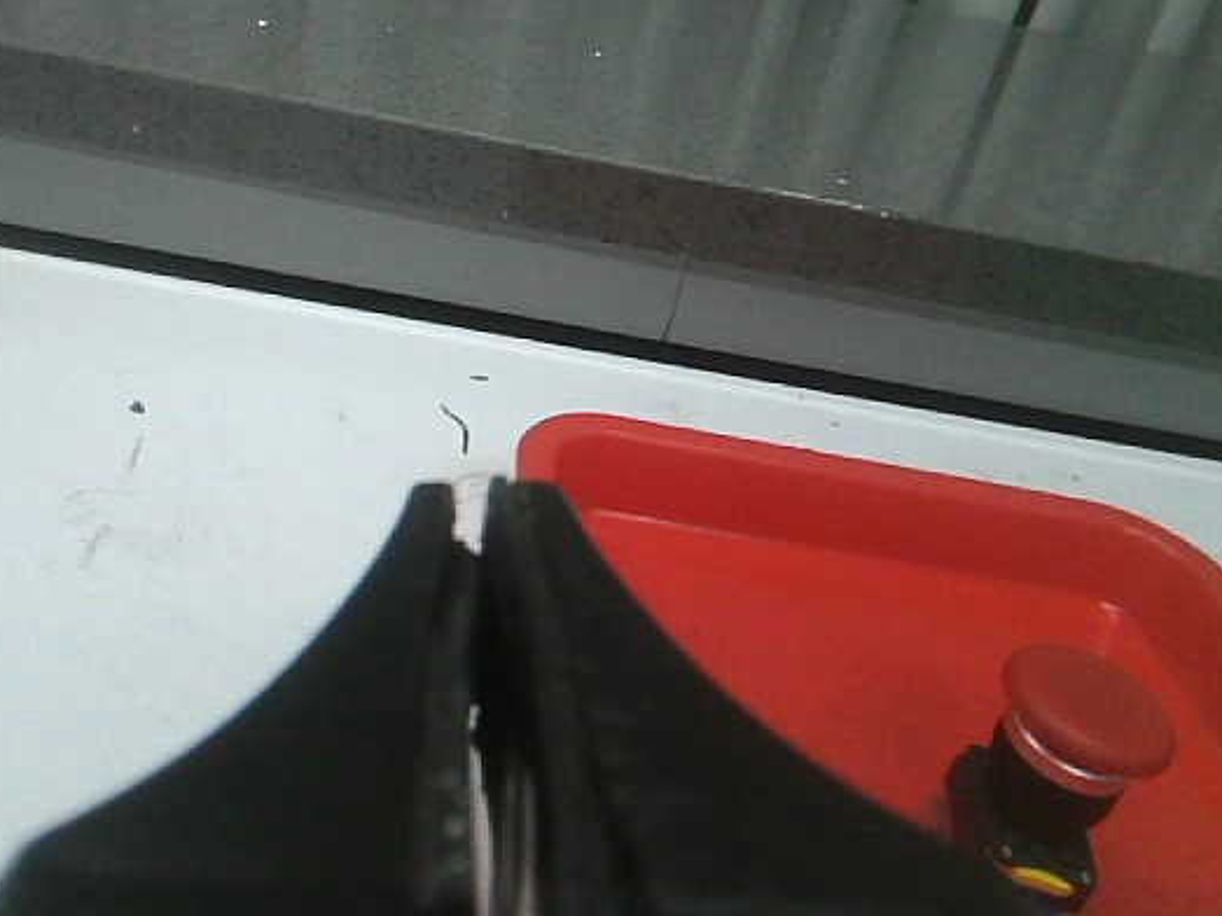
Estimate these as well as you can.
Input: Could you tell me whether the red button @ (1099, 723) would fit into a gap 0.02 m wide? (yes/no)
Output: No.
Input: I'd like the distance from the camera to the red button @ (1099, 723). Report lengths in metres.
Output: Roughly 0.267 m.
